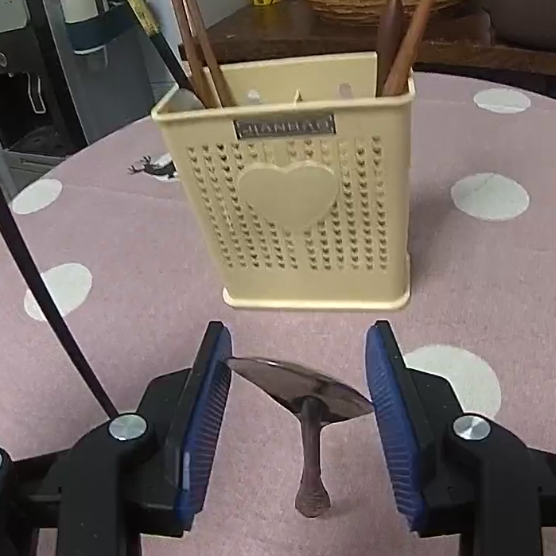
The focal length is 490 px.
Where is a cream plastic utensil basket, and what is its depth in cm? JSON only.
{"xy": [295, 180], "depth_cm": 27.0}
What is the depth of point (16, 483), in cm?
6.3
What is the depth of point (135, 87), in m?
1.09
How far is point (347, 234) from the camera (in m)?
0.29
